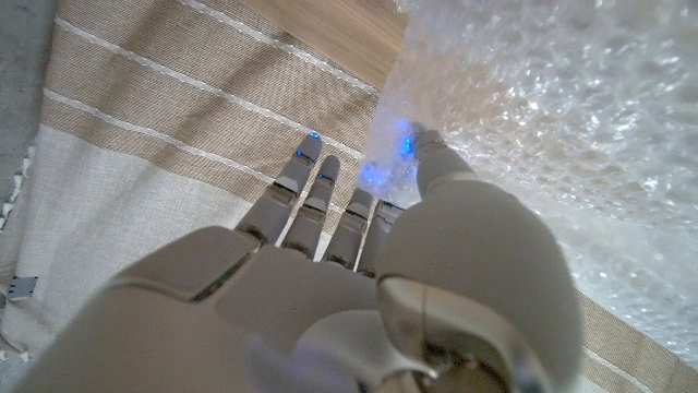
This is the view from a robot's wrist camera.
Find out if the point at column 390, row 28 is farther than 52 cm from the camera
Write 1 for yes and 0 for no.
0
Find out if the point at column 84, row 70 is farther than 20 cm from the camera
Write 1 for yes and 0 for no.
1
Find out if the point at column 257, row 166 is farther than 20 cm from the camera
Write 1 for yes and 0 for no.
1
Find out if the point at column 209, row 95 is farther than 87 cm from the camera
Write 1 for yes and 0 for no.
0
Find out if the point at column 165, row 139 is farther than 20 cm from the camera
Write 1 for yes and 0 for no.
1
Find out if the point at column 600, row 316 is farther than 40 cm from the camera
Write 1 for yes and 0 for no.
1
